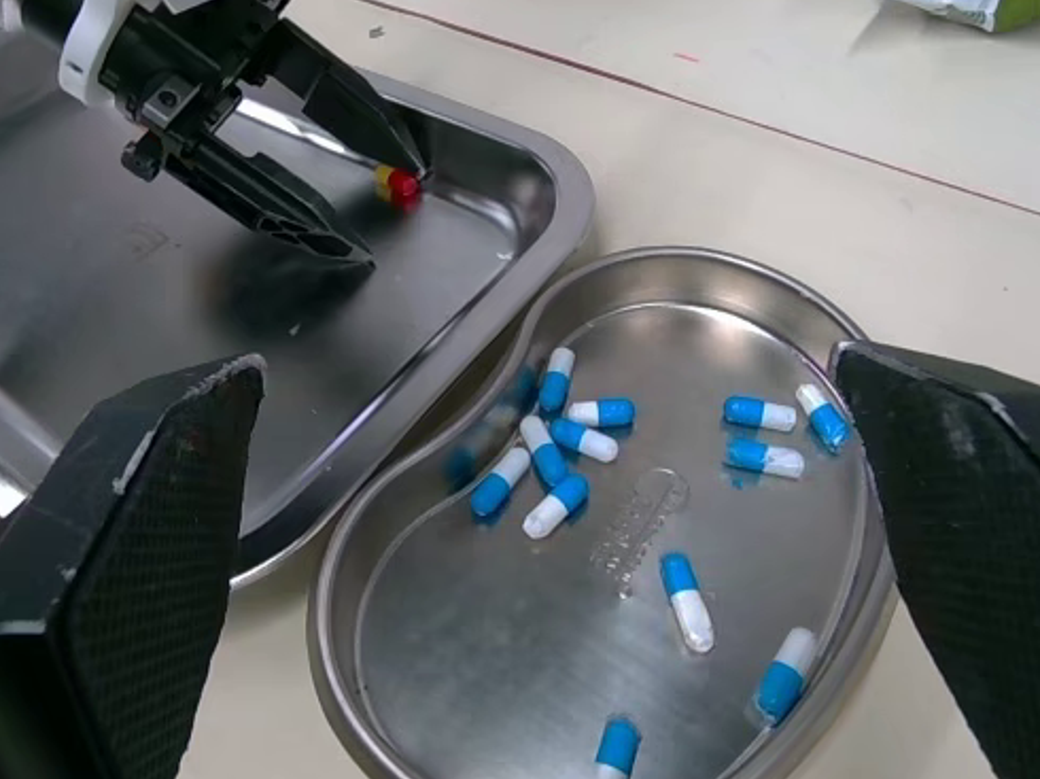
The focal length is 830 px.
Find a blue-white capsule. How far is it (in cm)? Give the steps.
Location: (741, 410)
Edge pixels: (724, 407), (795, 419)
Size in the image = √((795 − 724)² + (419 − 407)²) = 72 px
True size ≈ 1.9 cm
Depth = focal length × true size ÷ size in the image = 830 × 1.9 ÷ 72 = 21.9 cm
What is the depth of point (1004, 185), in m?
0.295
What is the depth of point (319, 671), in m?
0.177
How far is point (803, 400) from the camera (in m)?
0.234
